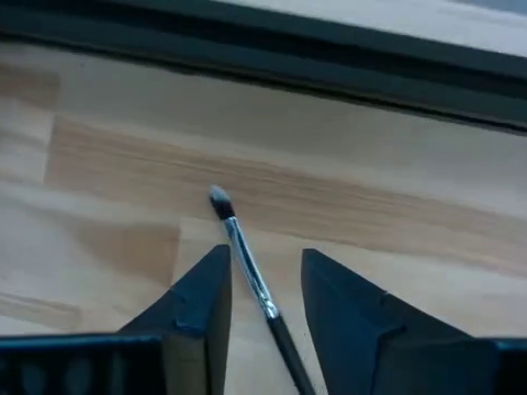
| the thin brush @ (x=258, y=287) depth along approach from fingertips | 16 mm. |
